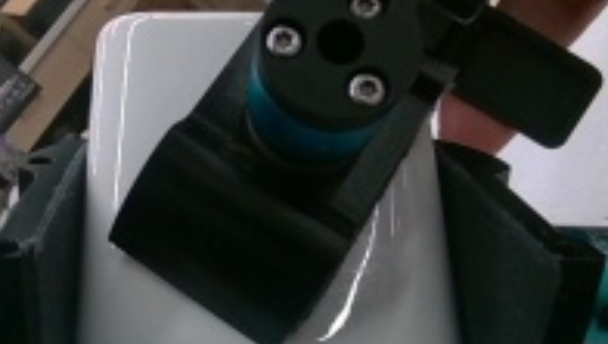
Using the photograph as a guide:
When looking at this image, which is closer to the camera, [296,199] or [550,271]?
[550,271]

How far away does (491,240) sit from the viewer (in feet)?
0.25

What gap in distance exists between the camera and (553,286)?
6.6cm

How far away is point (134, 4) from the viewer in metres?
2.65

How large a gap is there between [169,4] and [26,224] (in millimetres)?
2785

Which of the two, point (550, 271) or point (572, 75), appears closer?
point (550, 271)

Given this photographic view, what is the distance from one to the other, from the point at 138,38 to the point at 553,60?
8.2 centimetres

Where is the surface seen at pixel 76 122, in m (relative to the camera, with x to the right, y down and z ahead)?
(-0.929, -0.204, 2.646)

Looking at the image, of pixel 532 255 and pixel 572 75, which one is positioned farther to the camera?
pixel 572 75

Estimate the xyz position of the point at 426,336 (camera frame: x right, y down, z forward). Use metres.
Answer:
(0.014, 0.019, 0.081)

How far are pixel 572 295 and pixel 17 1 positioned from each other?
10.286 feet

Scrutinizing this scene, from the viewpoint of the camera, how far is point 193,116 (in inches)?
3.32

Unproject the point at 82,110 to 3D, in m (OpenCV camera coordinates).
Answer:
(-0.909, -0.256, 2.664)

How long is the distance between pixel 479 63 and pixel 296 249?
0.228 ft

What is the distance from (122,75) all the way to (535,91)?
3.27 inches

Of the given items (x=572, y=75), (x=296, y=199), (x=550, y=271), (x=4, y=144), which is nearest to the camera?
(x=550, y=271)

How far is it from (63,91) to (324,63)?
110.02 inches

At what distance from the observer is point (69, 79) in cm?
270.1

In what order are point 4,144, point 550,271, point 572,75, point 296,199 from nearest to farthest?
point 550,271 < point 296,199 < point 572,75 < point 4,144

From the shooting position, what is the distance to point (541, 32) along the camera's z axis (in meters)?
0.14

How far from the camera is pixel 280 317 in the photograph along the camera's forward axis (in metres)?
0.08

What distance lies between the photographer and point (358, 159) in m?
0.09

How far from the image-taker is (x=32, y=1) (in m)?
2.79
